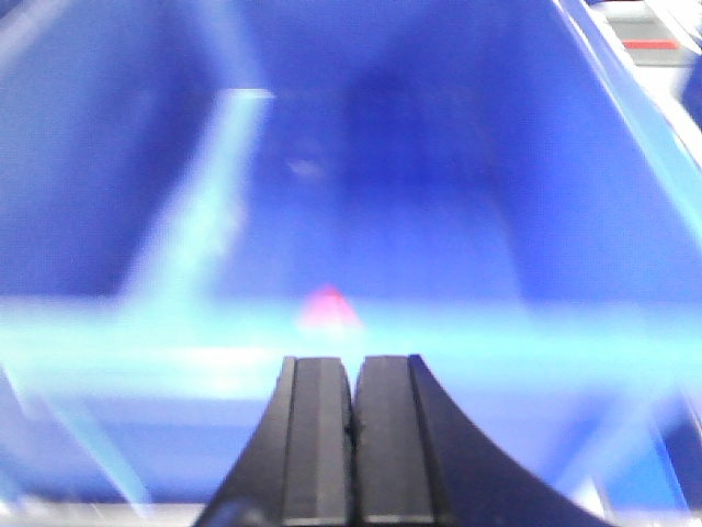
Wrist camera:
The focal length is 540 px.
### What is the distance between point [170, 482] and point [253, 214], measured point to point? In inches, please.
9.1 inches

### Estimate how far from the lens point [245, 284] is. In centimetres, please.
40.9 centimetres

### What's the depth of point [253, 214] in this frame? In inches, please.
18.3 inches

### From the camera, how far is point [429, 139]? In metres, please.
0.535 metres

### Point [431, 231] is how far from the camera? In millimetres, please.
443 millimetres

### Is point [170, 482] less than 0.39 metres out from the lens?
yes

